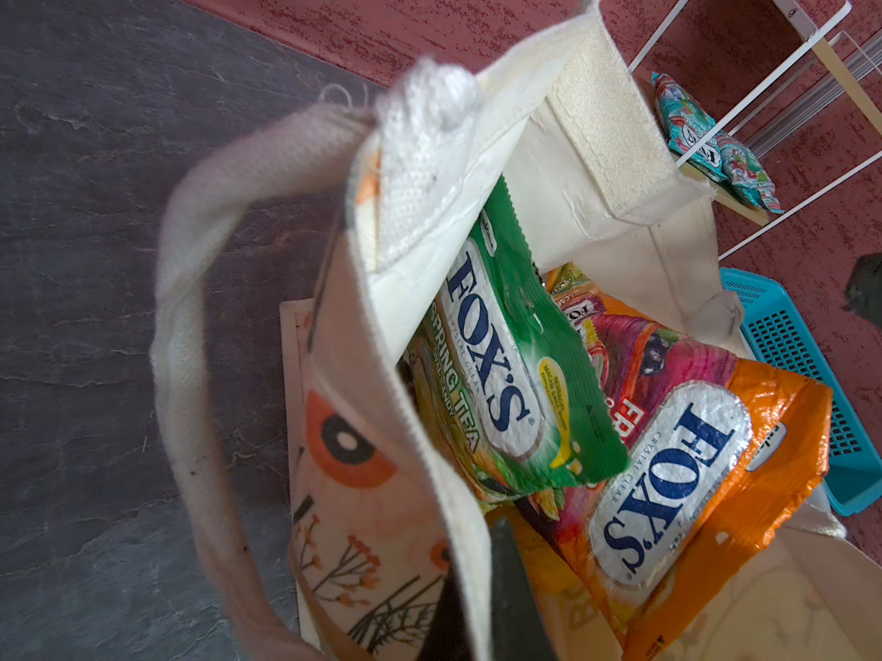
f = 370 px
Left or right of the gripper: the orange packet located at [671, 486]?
right

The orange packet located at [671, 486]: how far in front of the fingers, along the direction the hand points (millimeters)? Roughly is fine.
approx. 54 mm

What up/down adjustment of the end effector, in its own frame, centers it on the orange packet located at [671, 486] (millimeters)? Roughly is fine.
down 44 mm

